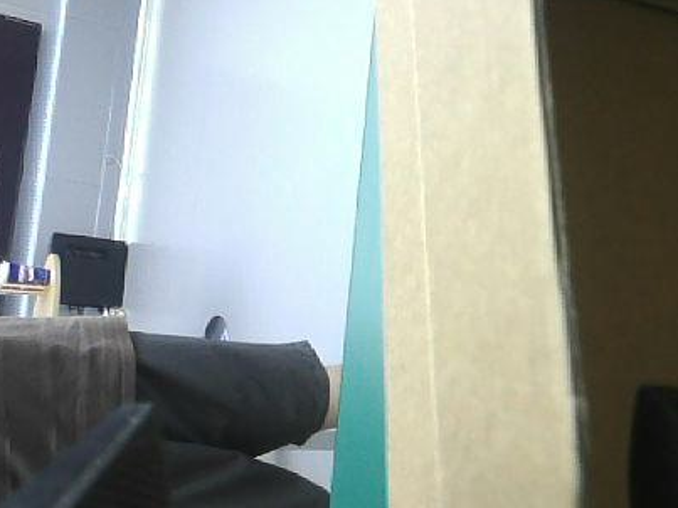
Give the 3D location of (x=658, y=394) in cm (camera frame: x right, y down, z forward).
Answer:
(4.3, 1.9, 11.1)

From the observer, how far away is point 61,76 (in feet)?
12.475

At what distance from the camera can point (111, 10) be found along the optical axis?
12.868 feet

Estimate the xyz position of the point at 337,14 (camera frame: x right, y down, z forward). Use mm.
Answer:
(-4, -682, 2357)

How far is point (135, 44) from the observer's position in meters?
3.963

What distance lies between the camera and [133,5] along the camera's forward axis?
397.4 centimetres

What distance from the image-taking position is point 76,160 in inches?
150.11

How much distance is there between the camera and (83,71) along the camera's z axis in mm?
3847

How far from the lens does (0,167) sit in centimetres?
363.5

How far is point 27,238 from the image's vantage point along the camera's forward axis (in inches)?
144.62

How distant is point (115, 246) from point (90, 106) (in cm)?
64.8

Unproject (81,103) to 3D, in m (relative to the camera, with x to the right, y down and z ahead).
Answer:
(-1.158, -0.683, 3.839)

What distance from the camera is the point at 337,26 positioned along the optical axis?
2.348 metres
